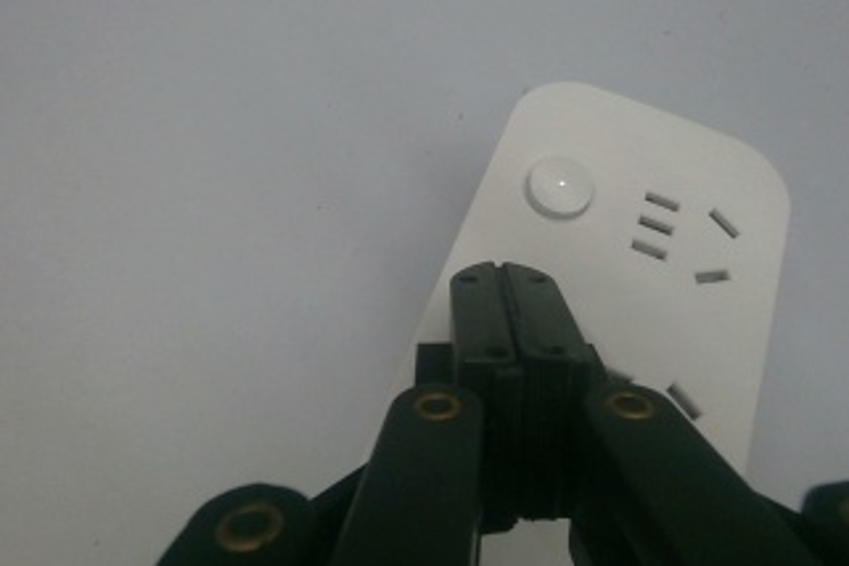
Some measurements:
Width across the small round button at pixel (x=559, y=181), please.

0.6 inches

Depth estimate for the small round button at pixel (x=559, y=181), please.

5.0 inches

